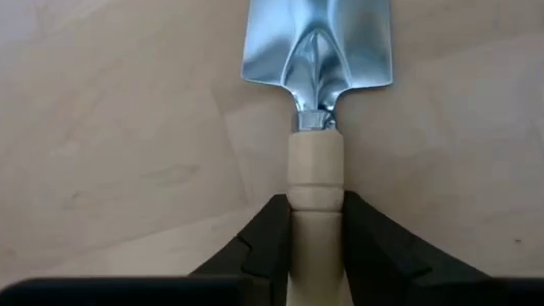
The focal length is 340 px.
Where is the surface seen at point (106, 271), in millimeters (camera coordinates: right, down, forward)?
(-66, 48, 135)

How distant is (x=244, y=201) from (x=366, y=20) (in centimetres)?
7.1

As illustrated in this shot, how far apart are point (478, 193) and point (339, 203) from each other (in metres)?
0.042

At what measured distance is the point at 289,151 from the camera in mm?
102

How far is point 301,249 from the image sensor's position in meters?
0.093

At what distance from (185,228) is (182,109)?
4.5 cm

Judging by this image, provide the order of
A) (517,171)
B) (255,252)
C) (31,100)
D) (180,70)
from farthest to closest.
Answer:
(31,100) > (180,70) > (517,171) > (255,252)

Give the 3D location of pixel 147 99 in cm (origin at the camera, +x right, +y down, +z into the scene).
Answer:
(-4.9, -2.1, 13.1)

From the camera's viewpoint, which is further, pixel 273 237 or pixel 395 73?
pixel 395 73

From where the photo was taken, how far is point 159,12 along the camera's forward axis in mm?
130

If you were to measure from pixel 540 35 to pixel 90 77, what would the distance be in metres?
0.159

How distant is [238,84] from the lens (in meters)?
0.119

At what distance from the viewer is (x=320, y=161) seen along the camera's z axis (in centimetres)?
9.6

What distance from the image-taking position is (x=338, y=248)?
0.308 feet

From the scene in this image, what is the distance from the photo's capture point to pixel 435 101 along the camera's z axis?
10.0 centimetres

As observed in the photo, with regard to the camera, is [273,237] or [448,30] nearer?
[273,237]

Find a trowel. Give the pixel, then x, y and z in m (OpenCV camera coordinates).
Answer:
[316, 39], at (0.014, -0.035, 0.102)

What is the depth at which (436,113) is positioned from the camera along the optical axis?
0.100 metres
